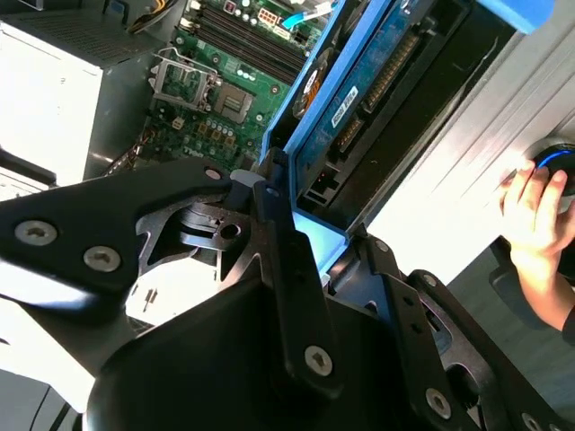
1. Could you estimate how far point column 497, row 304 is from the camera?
It's roughly 168.3 cm from the lens.
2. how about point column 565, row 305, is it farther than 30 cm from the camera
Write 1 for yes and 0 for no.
1
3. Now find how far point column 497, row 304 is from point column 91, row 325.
They're about 197.0 cm apart.
